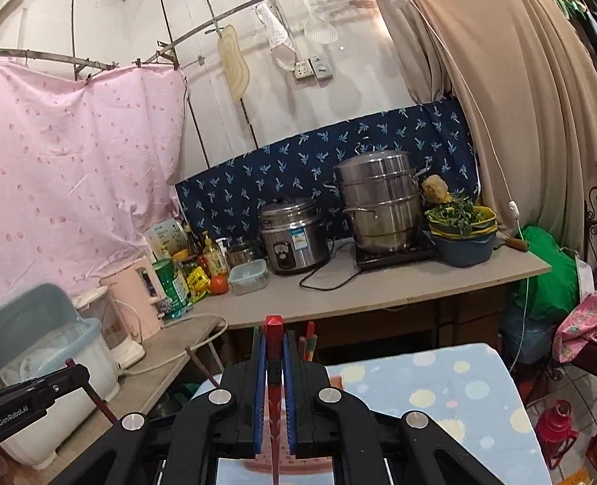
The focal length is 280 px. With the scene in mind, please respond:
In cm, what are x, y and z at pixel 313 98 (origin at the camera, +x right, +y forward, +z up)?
(8.3, 122.3, 69.4)

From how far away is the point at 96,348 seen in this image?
0.46m

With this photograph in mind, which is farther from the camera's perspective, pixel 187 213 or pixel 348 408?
pixel 187 213

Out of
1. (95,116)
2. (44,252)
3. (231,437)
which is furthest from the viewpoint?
(95,116)

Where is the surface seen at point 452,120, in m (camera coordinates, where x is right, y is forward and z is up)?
(0.666, 0.998, 0.540)

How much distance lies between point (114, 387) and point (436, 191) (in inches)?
45.27

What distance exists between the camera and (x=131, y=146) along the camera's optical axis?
1.03 m

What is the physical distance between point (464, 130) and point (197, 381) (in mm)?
1436

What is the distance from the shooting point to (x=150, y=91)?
1.08 meters

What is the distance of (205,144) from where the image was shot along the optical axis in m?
1.36

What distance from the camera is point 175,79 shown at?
3.888 ft

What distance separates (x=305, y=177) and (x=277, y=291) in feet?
1.80

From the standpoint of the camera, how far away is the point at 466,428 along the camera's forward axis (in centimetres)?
29.8

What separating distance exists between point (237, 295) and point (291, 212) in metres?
0.36

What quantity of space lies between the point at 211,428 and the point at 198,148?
4.967 ft

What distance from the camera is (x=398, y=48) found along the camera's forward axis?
1.03 metres

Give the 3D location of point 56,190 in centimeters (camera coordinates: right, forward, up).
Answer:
(-77.3, 65.0, 19.9)

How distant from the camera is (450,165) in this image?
1018 mm

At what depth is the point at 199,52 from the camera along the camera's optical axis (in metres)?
1.21

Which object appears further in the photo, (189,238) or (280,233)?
(189,238)

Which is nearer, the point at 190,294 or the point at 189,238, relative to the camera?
the point at 190,294

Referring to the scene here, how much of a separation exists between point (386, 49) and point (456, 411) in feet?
4.74

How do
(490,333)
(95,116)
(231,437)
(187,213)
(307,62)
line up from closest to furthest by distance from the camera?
(231,437) → (490,333) → (95,116) → (307,62) → (187,213)
